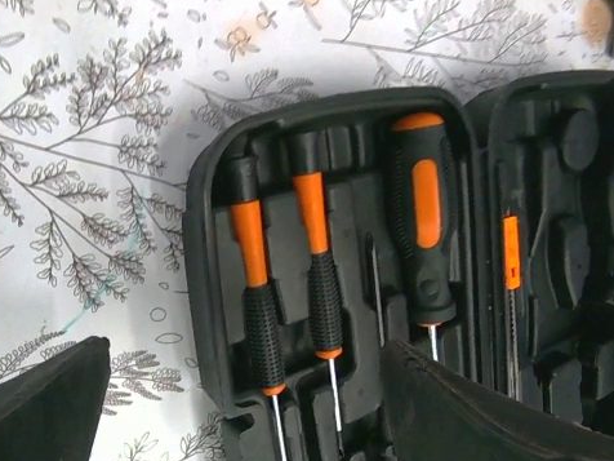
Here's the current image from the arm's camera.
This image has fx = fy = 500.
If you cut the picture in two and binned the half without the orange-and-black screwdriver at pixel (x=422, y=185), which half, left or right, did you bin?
left

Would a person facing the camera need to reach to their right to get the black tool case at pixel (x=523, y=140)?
no

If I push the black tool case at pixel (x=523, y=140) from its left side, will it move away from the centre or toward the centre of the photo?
away from the centre

